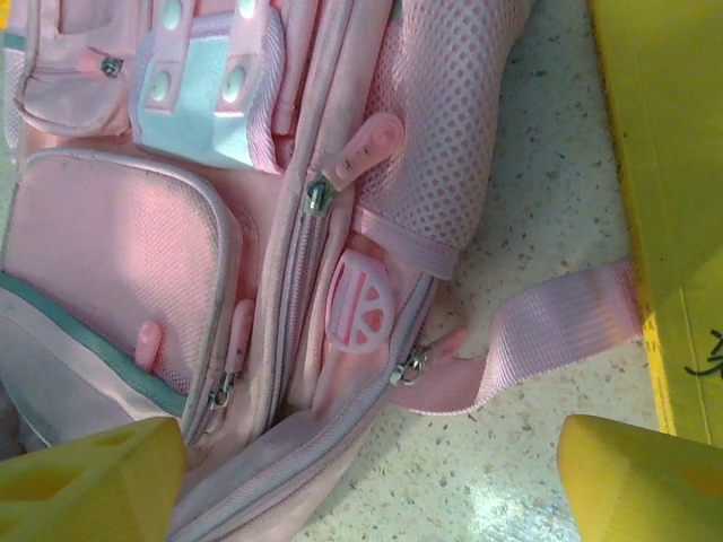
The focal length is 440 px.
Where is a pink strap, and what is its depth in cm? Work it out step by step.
Location: (568, 302)
Edge pixels: (500, 306), (531, 375)
Span in pixels = √((531 − 500)² + (375 − 306)²) = 76 px
Physical span ≈ 2.4 cm
Distance = focal length × physical span ÷ span in pixels = 440 × 2.4 ÷ 76 = 13.9 cm
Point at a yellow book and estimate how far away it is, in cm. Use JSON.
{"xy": [659, 45], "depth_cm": 13.5}
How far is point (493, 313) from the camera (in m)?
0.170
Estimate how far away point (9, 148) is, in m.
0.313
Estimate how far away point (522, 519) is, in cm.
16.1
